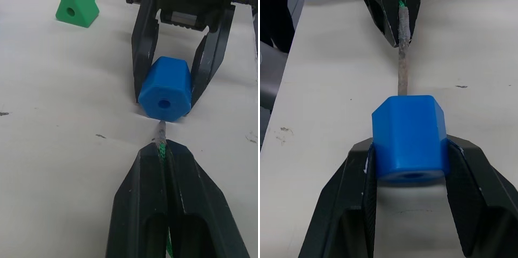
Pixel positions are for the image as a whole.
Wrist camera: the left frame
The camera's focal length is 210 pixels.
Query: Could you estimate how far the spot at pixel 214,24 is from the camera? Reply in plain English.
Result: The spot at pixel 214,24 has a depth from the camera of 0.136 m.
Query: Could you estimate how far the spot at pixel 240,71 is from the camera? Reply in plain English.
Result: The spot at pixel 240,71 has a depth from the camera of 0.173 m.
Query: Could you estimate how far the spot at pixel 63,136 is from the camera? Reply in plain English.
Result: The spot at pixel 63,136 has a depth from the camera of 0.127 m.
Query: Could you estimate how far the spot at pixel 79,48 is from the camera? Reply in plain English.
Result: The spot at pixel 79,48 has a depth from the camera of 0.180 m.
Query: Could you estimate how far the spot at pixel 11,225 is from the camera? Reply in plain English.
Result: The spot at pixel 11,225 has a depth from the camera of 0.098 m.
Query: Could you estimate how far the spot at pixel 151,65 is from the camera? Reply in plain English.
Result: The spot at pixel 151,65 has a depth from the camera of 0.137 m.
